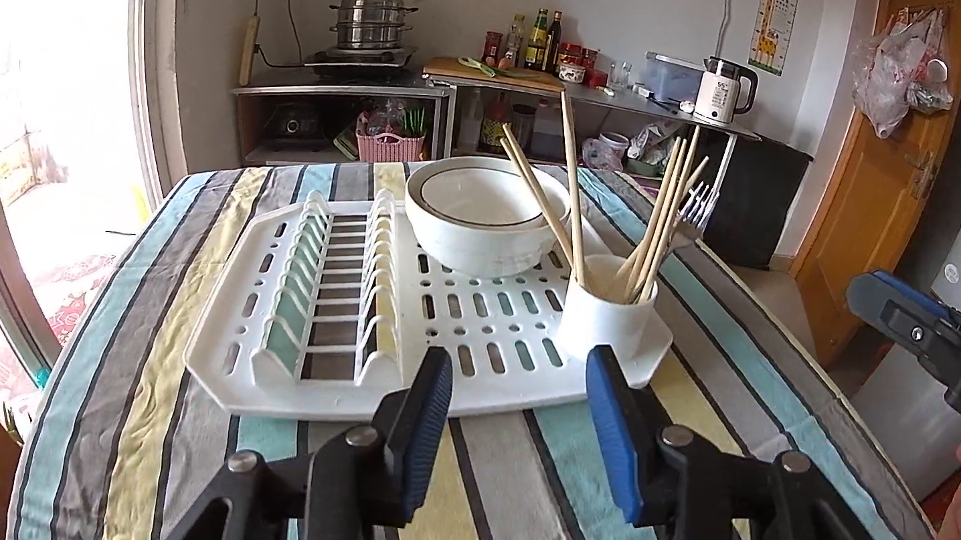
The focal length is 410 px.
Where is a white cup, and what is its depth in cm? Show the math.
Position in the image: (591, 320)
Endpoints: (566, 299), (648, 322)
Size in the image = √((648 − 566)² + (322 − 299)²) = 85 px
True size ≈ 6.4 cm
Distance = focal length × true size / size in the image = 410 × 6.4 / 85 = 30.9 cm
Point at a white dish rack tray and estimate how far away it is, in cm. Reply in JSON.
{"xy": [323, 314], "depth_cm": 31.3}
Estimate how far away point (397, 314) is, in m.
0.317
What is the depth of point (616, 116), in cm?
169.0
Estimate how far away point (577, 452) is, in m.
0.249
